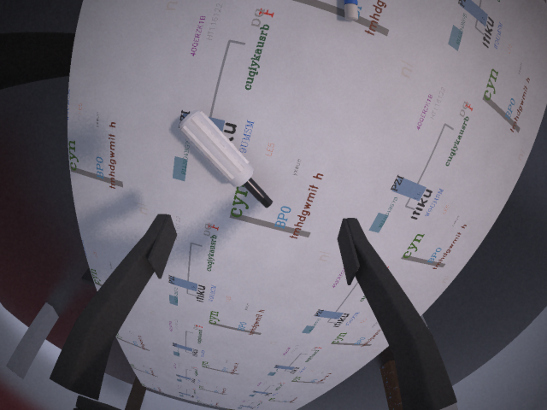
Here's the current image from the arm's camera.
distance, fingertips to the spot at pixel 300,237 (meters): 0.11
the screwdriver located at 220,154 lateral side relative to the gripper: left
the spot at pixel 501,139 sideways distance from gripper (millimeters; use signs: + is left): -272
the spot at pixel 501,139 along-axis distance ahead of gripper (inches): 3
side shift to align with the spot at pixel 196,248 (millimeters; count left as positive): 78
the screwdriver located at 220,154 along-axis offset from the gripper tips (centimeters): 6
